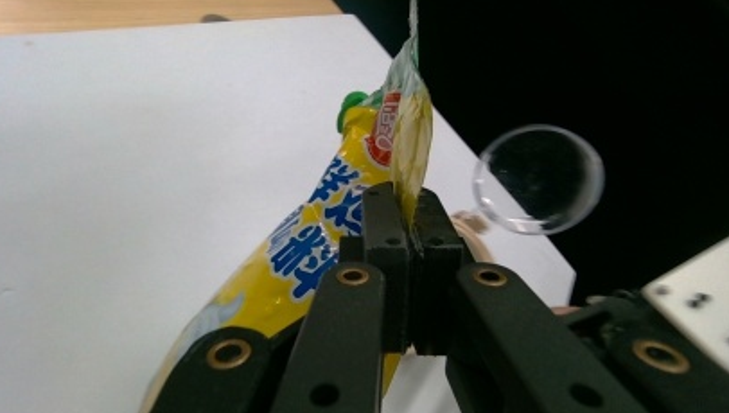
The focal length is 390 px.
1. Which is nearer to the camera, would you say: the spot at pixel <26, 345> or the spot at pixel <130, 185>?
the spot at pixel <26, 345>
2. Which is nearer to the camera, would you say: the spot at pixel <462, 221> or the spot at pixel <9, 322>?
the spot at pixel <9, 322>
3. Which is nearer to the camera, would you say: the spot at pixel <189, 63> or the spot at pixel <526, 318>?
the spot at pixel <526, 318>
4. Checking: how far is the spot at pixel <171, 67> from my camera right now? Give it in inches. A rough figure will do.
~13 inches
